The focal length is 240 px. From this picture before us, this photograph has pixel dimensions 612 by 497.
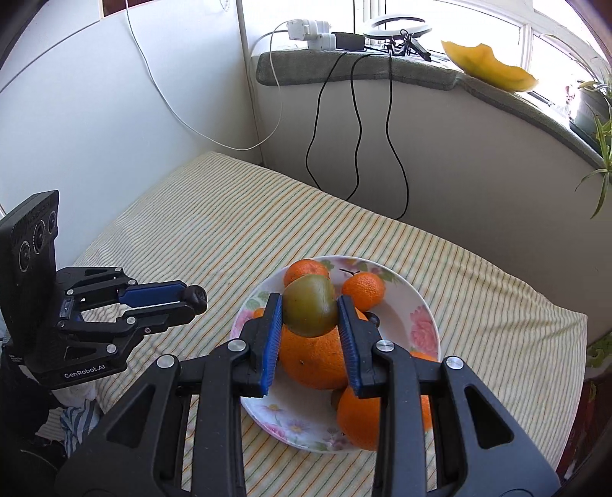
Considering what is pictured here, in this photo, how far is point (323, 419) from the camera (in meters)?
0.144

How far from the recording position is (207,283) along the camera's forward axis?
25.3cm

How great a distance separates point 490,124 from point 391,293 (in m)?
0.301

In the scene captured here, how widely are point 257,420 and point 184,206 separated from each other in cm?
33.3

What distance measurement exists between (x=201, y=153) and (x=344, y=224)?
15.31 inches

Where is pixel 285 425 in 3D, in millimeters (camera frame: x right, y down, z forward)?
(-17, 138, 135)

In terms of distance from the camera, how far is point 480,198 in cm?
32.9

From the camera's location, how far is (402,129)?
0.343m

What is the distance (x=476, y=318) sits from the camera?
19.7cm

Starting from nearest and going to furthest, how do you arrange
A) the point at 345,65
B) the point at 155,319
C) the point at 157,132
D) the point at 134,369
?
1. the point at 155,319
2. the point at 134,369
3. the point at 345,65
4. the point at 157,132

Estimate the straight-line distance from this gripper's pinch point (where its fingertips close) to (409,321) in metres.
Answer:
0.112

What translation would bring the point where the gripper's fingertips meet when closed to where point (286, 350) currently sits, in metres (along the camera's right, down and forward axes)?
(-0.016, 0.041, 0.024)

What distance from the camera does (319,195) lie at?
339mm

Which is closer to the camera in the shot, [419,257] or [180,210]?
[419,257]

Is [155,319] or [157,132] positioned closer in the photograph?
[155,319]

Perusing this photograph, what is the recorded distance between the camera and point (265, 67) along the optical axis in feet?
1.339

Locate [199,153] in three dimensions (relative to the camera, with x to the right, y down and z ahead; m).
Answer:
(-0.249, -0.201, 0.471)

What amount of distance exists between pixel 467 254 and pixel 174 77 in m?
0.586

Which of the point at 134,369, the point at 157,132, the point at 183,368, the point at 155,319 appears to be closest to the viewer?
the point at 183,368

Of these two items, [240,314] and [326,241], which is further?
[326,241]

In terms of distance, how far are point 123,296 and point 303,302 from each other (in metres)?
0.142

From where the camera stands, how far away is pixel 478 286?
22.0cm

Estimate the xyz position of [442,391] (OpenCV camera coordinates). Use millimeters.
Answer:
(45, 50, 57)

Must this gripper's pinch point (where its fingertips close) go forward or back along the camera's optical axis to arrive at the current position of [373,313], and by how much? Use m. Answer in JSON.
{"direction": "forward", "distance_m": 0.070}

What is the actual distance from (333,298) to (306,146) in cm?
44.1

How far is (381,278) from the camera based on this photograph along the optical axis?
0.213m

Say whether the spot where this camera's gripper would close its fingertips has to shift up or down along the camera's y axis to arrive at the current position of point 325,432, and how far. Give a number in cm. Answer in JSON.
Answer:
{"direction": "down", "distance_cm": 10.7}
